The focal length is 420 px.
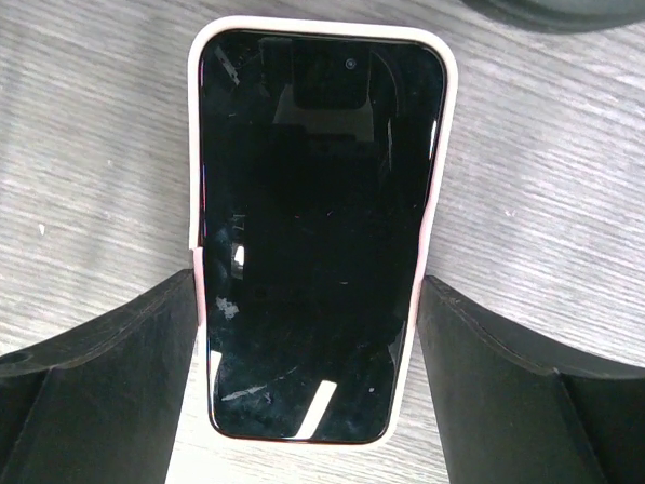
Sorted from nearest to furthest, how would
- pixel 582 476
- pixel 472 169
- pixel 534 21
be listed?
pixel 582 476, pixel 534 21, pixel 472 169

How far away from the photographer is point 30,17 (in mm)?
119

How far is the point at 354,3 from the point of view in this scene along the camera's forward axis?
0.119m

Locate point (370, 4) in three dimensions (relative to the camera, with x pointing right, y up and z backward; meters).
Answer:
(0.014, 0.068, -0.119)

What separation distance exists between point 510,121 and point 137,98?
4.56 inches

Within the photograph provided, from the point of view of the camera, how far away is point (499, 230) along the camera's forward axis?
5.72 inches

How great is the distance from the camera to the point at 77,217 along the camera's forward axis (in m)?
0.142

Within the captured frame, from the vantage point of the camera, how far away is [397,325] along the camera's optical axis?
0.148m

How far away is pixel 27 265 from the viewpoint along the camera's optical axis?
14.9 cm

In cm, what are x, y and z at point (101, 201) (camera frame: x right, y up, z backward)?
(-7.5, 1.4, -14.0)

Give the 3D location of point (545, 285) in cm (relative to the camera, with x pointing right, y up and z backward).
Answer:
(8.0, -1.6, -15.3)

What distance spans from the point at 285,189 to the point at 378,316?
2.13 inches

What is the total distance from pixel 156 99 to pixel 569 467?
0.134 metres

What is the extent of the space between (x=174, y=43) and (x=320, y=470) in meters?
0.177

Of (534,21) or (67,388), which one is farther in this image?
(534,21)

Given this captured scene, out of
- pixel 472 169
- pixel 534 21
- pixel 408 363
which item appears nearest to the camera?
pixel 534 21

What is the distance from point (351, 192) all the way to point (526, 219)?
0.062 m

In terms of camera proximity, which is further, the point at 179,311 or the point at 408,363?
the point at 408,363

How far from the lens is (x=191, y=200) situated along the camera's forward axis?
13.3 centimetres

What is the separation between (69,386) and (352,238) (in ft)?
0.289

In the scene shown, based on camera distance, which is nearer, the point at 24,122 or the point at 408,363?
the point at 24,122

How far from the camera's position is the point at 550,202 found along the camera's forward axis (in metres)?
0.142

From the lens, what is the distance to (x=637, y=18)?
0.113 meters
